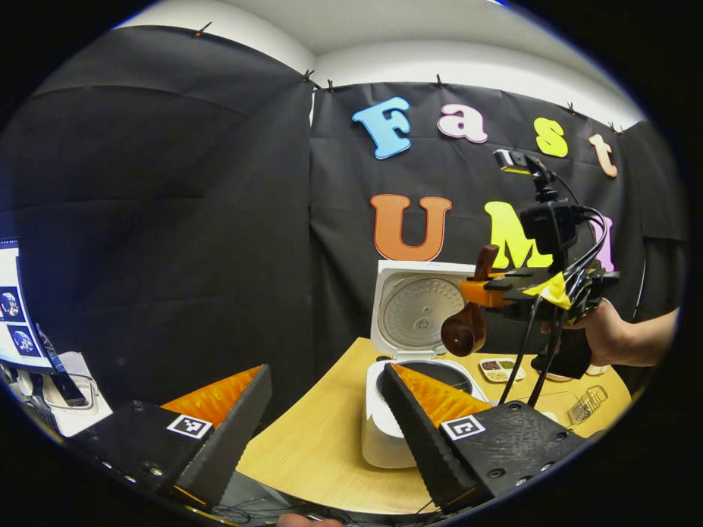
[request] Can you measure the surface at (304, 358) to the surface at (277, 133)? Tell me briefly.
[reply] Close to 103.9 cm.
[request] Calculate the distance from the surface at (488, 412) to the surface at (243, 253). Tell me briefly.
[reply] Close to 74.7 cm.
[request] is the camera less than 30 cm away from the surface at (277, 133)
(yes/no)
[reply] no
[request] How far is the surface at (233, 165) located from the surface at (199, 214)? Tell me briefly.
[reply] Straight line: 20.6 cm.
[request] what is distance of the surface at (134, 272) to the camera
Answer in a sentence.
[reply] I'd say 41.4 cm.
